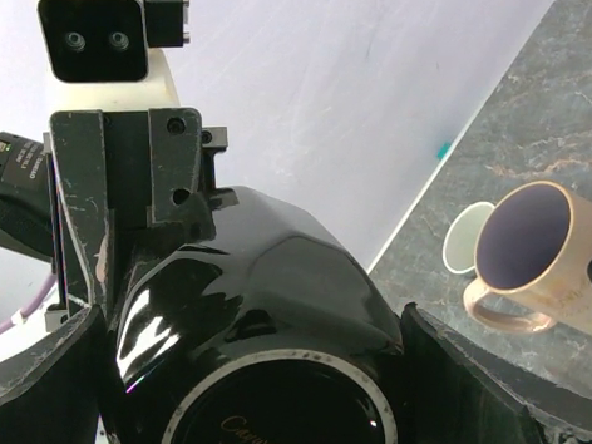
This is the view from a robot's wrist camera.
Should a gripper that must stay clear of the black mug @ (253,383) avoid moving left from the cream mug @ (546,232), as seen by the camera?
a: no
b: yes
b

Towing the cream mug @ (546,232) and the black mug @ (253,383) away from the lens together, is the black mug @ (253,383) the trailing one?
a: no
b: yes
b

Rebuilding this photo as paper cutout layers, should the black mug @ (253,383) be placed in front of the cream mug @ (546,232)?
a: no
b: yes
b

To bring the black mug @ (253,383) horizontally closer to the cream mug @ (546,232), is moving it leftward in the image the wrong way?
a: no
b: yes
b

